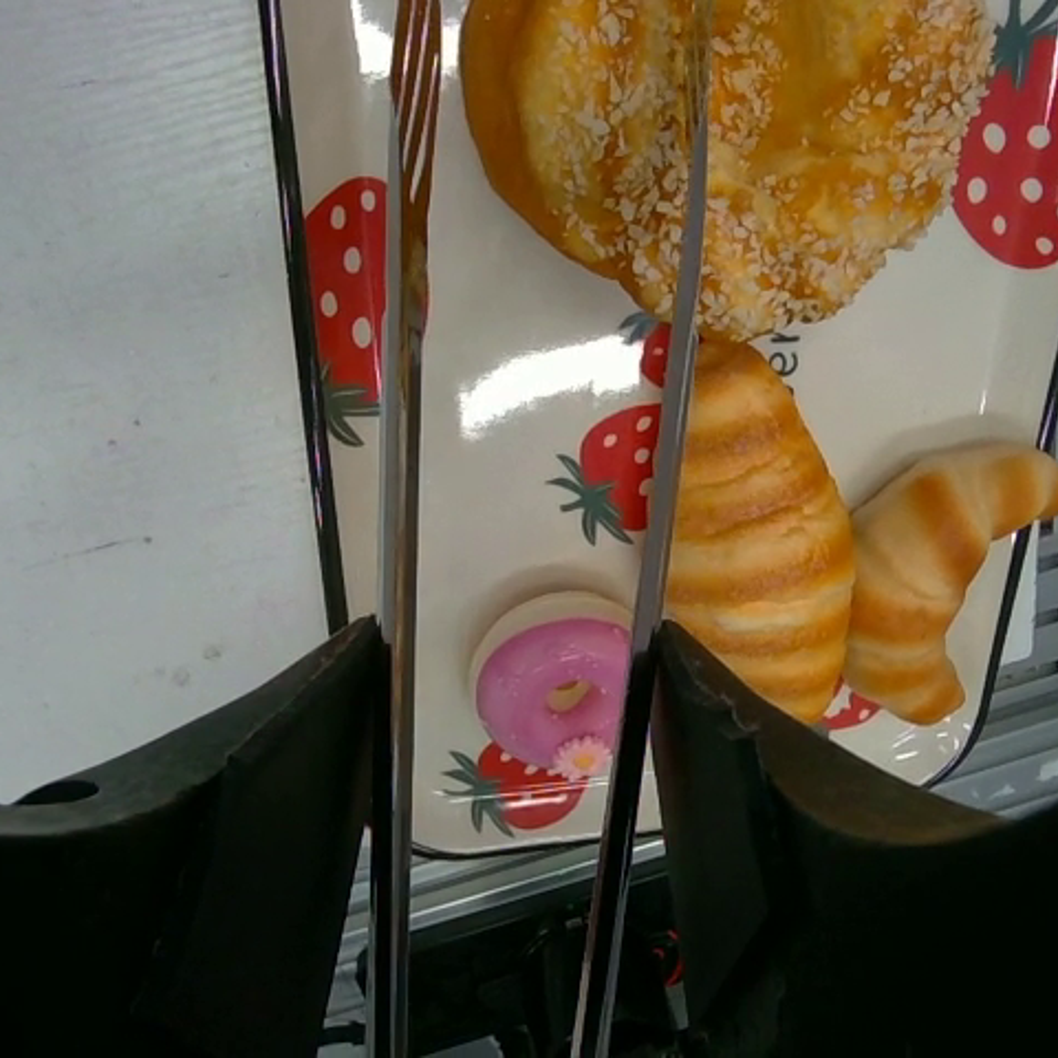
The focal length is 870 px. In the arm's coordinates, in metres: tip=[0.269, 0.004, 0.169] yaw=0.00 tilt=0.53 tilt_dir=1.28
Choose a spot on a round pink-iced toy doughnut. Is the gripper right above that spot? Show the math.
Round pink-iced toy doughnut: pixel (549, 662)
Where the gripper would land: (460, 420)
Offset right in the image ≈ 0.027 m
Offset up in the image ≈ -0.079 m
Image right, in the arm's axes = (cos(yaw), sin(yaw)) = (cos(0.00), sin(0.00)) = (1.000, 0.000)
Image up, in the arm's axes = (-sin(yaw), cos(yaw)) = (0.000, 1.000)
Move = offset right × image right + offset up × image up = 0.027 × (1.000, 0.000) + (-0.079) × (0.000, 1.000) = (0.027, -0.079) m
Goal = tip + move = (0.269, 0.004) + (0.027, -0.079) = (0.296, -0.075) m
Length of the move = √(0.027² + (-0.079)²) = 0.083 m
Lined up (within 0.02 m)? 0.083 ≥ 0.02, so no
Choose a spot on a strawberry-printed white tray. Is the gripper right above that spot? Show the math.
Strawberry-printed white tray: pixel (541, 353)
Where the gripper would land: (460, 420)
Offset right in the image ≈ 0.027 m
Offset up in the image ≈ 0.022 m
Image right, in the arm's axes = (cos(yaw), sin(yaw)) = (cos(0.00), sin(0.00)) = (1.000, 0.000)
Image up, in the arm's axes = (-sin(yaw), cos(yaw)) = (0.000, 1.000)
Move = offset right × image right + offset up × image up = 0.027 × (1.000, 0.000) + 0.022 × (0.000, 1.000) = (0.027, 0.022) m
Goal = tip + move = (0.269, 0.004) + (0.027, 0.022) = (0.296, 0.026) m
Length of the move = √(0.027² + 0.022²) = 0.035 m
Lined up (within 0.02 m)? 0.035 ≥ 0.02, so no
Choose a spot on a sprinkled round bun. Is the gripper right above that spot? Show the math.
Sprinkled round bun: pixel (845, 100)
Where the gripper would land: (460, 420)
Offset right in the image ≈ 0.085 m
Offset up in the image ≈ 0.092 m
Image right, in the arm's axes = (cos(yaw), sin(yaw)) = (cos(0.00), sin(0.00)) = (1.000, 0.000)
Image up, in the arm's axes = (-sin(yaw), cos(yaw)) = (0.000, 1.000)
Move = offset right × image right + offset up × image up = 0.085 × (1.000, 0.000) + 0.092 × (0.000, 1.000) = (0.085, 0.092) m
Goal = tip + move = (0.269, 0.004) + (0.085, 0.092) = (0.354, 0.096) m
Length of the move = √(0.085² + 0.092²) = 0.125 m
Lined up (within 0.02 m)? 0.125 ≥ 0.02, so no
